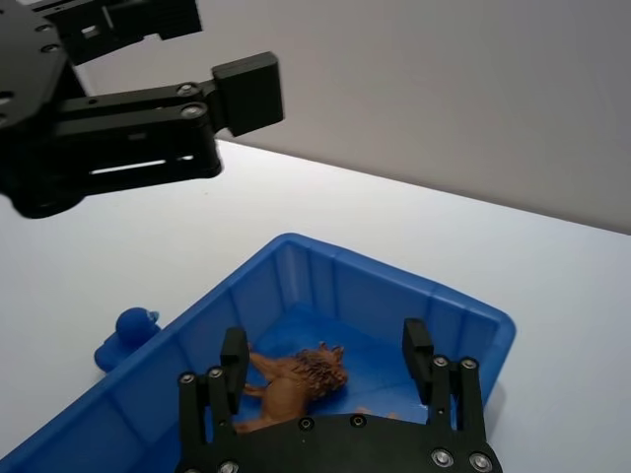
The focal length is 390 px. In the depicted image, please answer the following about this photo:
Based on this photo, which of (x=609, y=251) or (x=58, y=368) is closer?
(x=58, y=368)

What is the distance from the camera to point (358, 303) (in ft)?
0.966

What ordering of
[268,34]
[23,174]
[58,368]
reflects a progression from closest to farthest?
1. [23,174]
2. [58,368]
3. [268,34]

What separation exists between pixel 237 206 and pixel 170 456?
29.2 cm

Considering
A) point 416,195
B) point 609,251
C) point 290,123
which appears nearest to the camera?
point 609,251

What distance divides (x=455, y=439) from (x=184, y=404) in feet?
0.259

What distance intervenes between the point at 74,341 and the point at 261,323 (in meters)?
0.179

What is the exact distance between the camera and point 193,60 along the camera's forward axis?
1.992ft

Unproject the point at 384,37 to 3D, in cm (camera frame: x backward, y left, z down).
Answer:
(-42.6, -7.7, -22.0)

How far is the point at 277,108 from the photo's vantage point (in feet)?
0.430

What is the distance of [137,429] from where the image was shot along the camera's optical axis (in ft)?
0.802

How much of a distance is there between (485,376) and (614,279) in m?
0.221

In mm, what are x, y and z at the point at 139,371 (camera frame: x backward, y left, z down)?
(-234, 106, 82)

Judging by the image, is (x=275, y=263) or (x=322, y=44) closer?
(x=275, y=263)

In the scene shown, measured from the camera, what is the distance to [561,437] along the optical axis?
243 millimetres

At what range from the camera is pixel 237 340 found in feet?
0.497

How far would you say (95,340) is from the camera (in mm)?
346

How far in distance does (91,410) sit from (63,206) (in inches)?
6.12

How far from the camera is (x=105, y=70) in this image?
30.05 inches

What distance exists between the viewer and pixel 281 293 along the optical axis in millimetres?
325

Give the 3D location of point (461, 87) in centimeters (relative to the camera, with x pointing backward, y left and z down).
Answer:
(-40.8, -15.6, -15.9)

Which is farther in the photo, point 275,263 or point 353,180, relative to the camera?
point 353,180

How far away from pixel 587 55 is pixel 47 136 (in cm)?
40.7
